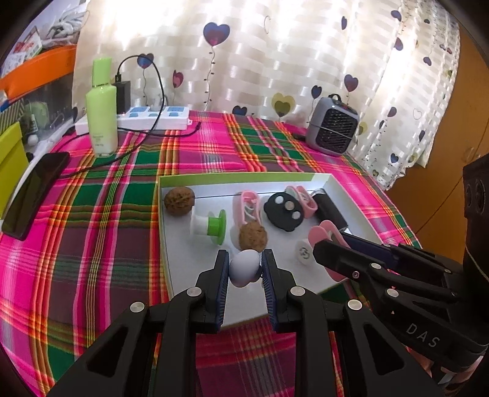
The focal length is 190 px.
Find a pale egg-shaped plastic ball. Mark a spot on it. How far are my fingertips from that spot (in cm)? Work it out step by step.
Where the fingertips would meet: at (244, 256), depth ≈ 13.1 cm
Pale egg-shaped plastic ball: at (244, 266), depth ≈ 10.6 cm
Ahead = object depth - fingertip depth = 10.6 - 13.1 = -2.5 cm
Right of the fingertips ≈ 0.0 cm
Down from the fingertips ≈ 0.0 cm
Straight-line distance = sqrt(ahead^2 + right^2 + down^2) = sqrt((-2.5)^2 + 0.0^2 + 0.0^2) = 2.5 cm
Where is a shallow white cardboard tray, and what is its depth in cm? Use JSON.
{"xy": [346, 194], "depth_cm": 24.4}
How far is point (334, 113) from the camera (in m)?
0.337
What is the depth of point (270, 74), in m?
0.418
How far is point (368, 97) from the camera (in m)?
0.439
